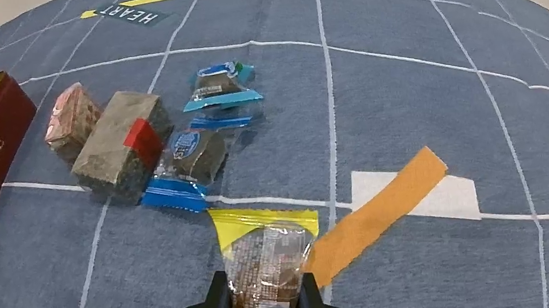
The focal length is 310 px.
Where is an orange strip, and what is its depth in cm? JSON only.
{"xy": [359, 228], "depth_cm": 14.0}
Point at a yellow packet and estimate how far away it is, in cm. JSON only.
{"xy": [263, 244], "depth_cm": 11.4}
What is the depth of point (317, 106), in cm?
17.7
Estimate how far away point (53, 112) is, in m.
0.163
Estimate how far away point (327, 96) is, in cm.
18.1
